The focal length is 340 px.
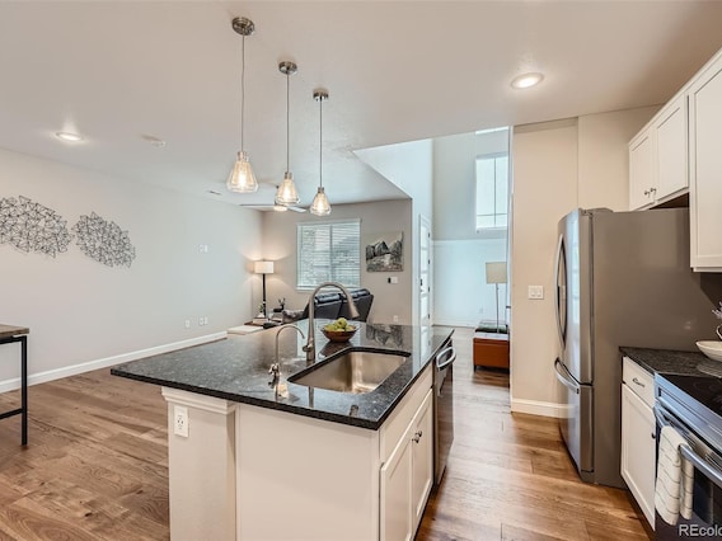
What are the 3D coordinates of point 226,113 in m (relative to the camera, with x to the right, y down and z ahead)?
(-1.11, -1.29, 2.80)

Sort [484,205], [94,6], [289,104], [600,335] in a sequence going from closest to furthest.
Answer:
[94,6] → [600,335] → [289,104] → [484,205]

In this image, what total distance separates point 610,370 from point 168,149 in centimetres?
431

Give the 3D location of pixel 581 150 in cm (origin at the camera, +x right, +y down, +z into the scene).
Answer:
(183, -100, 289)

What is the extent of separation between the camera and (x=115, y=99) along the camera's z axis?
254 centimetres

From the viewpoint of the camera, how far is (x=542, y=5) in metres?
1.65

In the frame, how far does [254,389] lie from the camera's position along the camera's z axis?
1.31m

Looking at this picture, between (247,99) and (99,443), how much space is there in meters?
2.82

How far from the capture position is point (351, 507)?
116 centimetres

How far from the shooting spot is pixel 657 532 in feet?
4.76

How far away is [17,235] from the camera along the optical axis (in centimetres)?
363

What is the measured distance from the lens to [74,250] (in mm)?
4123

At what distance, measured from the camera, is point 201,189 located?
5435 mm

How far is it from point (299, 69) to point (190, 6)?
0.67 m

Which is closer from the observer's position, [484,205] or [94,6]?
[94,6]

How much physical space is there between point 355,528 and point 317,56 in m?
2.33

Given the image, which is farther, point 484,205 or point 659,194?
point 484,205

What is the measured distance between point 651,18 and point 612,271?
4.31 feet

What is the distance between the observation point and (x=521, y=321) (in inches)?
124

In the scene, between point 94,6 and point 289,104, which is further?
point 289,104

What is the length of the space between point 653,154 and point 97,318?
19.3 ft

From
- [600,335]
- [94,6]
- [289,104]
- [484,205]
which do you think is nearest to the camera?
[94,6]

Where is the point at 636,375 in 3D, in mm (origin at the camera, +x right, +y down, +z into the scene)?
(1458, 557, 1848)
